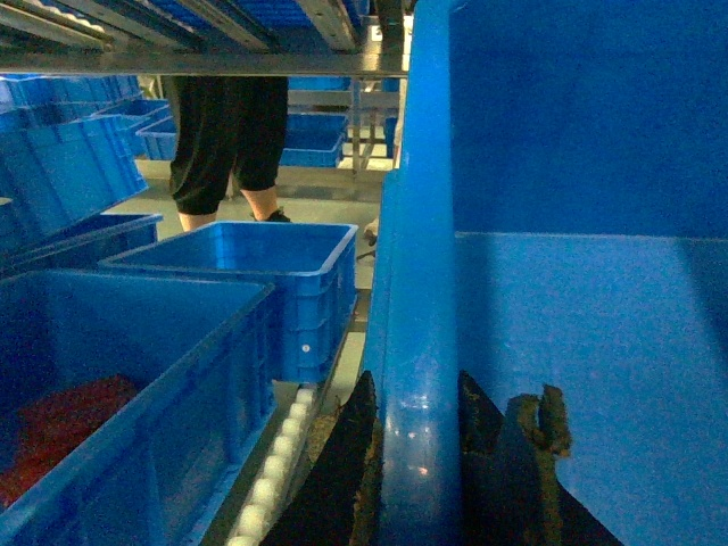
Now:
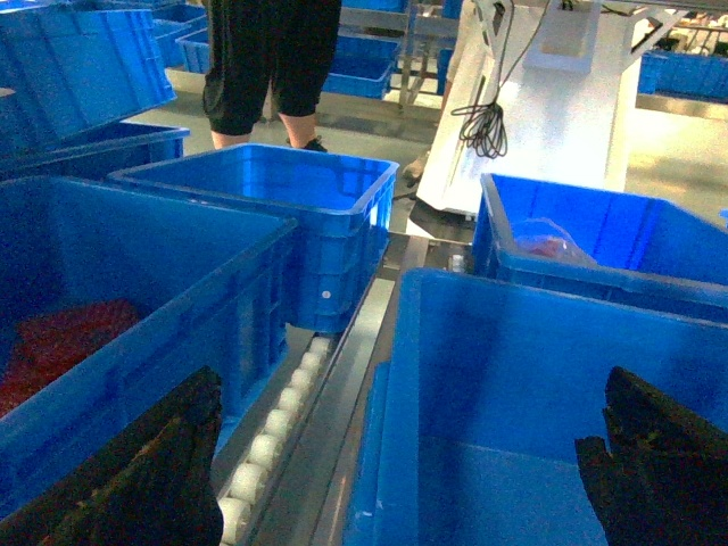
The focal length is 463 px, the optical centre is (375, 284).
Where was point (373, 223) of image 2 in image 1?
[341, 281]
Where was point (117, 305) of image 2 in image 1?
[114, 381]
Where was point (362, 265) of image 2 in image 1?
[335, 319]
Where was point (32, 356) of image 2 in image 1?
[41, 434]
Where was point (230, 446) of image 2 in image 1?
[234, 492]
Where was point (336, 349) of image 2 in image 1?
[319, 398]
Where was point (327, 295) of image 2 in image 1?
[306, 348]
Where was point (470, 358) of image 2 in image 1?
hidden
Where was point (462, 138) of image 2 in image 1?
hidden
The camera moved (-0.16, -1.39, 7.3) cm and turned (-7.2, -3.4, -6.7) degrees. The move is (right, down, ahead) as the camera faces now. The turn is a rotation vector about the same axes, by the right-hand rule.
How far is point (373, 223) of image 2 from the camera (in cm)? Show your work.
In image 1: (341, 281)
Lens distortion: small
Without the rotation = (341, 281) rotated by (7.2, 3.4, 6.7) degrees = (372, 220)
Disparity in y = 220 - 223 = -3 px, too small to triangulate
Depth by eye ≈ 70.6 cm
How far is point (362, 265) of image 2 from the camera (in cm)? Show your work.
In image 1: (335, 319)
Lens distortion: small
Without the rotation = (335, 319) rotated by (7.2, 3.4, 6.7) degrees = (362, 258)
Disparity in y = 258 - 265 = -7 px, too small to triangulate
Depth by eye ≈ 66.4 cm
